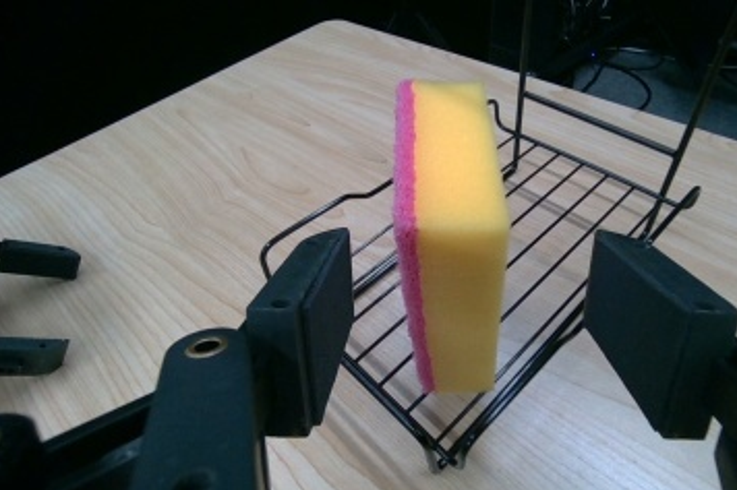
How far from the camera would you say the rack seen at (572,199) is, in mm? 315 millimeters
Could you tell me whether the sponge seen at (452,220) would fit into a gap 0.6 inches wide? no
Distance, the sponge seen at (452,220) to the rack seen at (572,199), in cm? 22.6 centimeters
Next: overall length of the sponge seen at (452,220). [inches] 4.5 inches
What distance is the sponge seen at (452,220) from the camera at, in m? 0.111 meters
